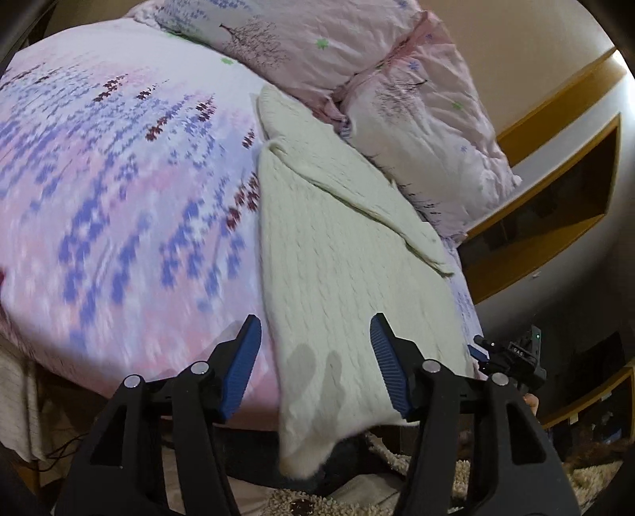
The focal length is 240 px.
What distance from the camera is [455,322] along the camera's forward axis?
1.230 ft

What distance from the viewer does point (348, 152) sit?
41.8 centimetres

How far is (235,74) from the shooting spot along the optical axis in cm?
27.2

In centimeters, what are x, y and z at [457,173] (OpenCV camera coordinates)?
(34.0, -20.4, 49.7)

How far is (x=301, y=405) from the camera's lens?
11.1 cm

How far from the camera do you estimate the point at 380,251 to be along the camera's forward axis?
10.46 inches

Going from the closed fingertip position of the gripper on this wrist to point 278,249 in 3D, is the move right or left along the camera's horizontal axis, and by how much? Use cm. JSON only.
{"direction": "left", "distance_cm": 2.5}

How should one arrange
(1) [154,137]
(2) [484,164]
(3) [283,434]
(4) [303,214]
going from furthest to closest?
(2) [484,164]
(4) [303,214]
(1) [154,137]
(3) [283,434]

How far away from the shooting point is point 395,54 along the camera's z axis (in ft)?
1.203

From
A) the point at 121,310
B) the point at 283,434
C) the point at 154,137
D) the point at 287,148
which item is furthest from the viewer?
the point at 287,148

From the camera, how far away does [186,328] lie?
0.308 feet

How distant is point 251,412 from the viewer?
0.105m

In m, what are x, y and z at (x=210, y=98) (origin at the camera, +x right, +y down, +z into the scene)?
(-0.112, -0.168, 0.200)

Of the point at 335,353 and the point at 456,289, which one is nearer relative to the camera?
the point at 335,353

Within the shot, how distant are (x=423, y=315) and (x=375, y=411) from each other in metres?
0.168

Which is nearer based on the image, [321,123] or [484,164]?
[321,123]

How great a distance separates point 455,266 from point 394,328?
25.27 inches

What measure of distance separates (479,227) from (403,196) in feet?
1.964

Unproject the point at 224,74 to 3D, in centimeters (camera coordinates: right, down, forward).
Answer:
(-12.8, -25.5, 25.1)

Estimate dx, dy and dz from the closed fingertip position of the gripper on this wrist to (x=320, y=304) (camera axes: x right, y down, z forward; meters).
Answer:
(0.003, -0.005, 0.026)

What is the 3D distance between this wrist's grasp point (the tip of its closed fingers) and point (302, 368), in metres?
0.027

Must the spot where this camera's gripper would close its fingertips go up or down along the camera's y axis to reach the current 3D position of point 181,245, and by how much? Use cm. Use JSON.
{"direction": "up", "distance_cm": 4.1}

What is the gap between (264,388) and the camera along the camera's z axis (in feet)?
0.357

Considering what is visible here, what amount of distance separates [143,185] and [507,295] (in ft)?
7.339

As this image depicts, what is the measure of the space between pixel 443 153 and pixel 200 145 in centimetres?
51.1

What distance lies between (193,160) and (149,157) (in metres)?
0.034

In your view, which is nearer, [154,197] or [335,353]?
[154,197]
